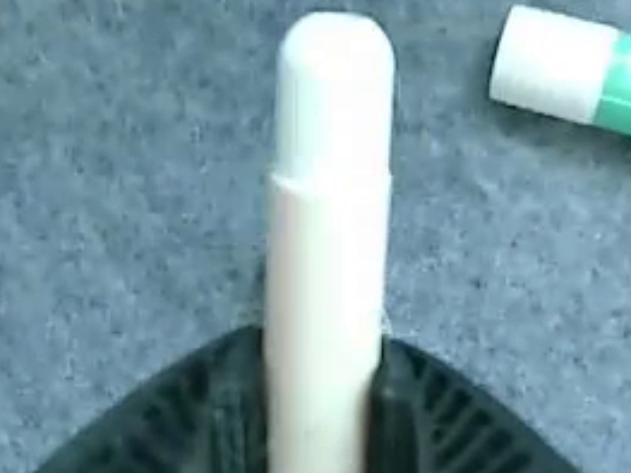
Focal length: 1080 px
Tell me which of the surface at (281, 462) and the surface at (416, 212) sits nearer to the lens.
surface at (281, 462)
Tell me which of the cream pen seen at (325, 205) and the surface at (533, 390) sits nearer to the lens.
cream pen seen at (325, 205)
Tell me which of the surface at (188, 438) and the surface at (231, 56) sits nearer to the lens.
surface at (188, 438)
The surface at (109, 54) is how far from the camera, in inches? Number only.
9.9
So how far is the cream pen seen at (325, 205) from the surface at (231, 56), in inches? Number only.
5.6
